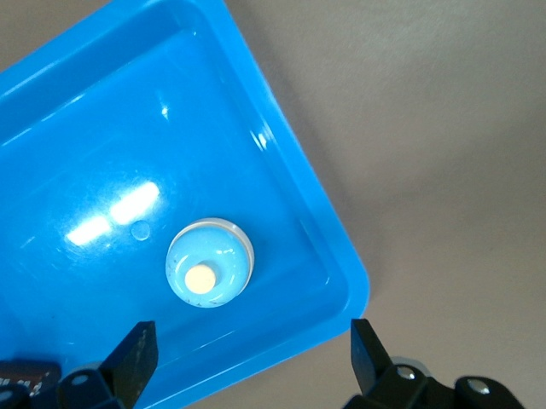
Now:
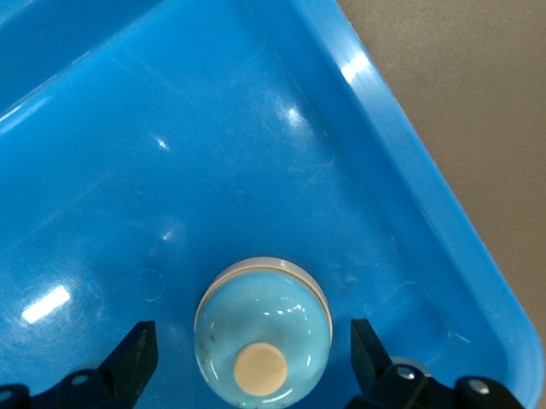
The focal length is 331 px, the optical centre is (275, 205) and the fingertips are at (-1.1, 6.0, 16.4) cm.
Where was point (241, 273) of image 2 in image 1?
[198, 225]
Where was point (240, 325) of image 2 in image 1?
[192, 255]
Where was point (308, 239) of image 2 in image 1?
[245, 209]
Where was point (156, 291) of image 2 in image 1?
[145, 234]
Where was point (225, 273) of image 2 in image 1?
[190, 224]
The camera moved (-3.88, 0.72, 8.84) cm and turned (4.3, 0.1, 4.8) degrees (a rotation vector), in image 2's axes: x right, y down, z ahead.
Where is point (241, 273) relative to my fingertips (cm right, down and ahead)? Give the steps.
Match in image 1: (198, 225)
Lens distortion: small
With the camera's turn undone = (198, 225) rotated by (-4.3, -0.1, -4.8) degrees = (200, 257)
Shift in x = 200 - 241 = -41 px
Pixels from centre = 200 - 275 = -75 px
Depth = (focal length × move right - pixels from centre × move ahead) / shift = (331 × (-3.88) - (-75) × 8.84) / (-41) = (-1284.28 - (-663)) / (-41) = -621.28 / (-41) = 15.2 cm
Right of the camera = (x - centre x) × depth / focal length = (241 - 275) × 15.2 / 331 = -1.6 cm
Down from the camera = (y - centre y) × depth / focal length = (273 - 205) × 15.2 / 331 = 3.1 cm
From the fingertips = (right, down, depth) - fingertips = (-1.6, 3.1, 15.2) - (-1.1, 6.0, 16.4) = (-0.5, -2.9, -1.2) cm
Between the fingers? no
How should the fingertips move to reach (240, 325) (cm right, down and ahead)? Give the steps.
Match in image 1: (192, 255)
Lens distortion: small
With the camera's turn undone = (192, 255) rotated by (-4.3, -0.1, -4.8) degrees = (196, 288)
Shift in x = 196 - 240 = -44 px
Pixels from centre = 196 - 275 = -79 px
Depth = (focal length × move right - pixels from centre × move ahead) / shift = (331 × (-3.88) - (-79) × 8.84) / (-44) = (-1284.28 - (-698.36)) / (-44) = -585.92 / (-44) = 13.3 cm
Right of the camera = (x - centre x) × depth / focal length = (240 - 275) × 13.3 / 331 = -1.4 cm
Down from the camera = (y - centre y) × depth / focal length = (325 - 205) × 13.3 / 331 = 4.8 cm
From the fingertips = (right, down, depth) - fingertips = (-1.4, 4.8, 13.3) - (-1.1, 6.0, 16.4) = (-0.3, -1.2, -3.1) cm
Between the fingers? maybe
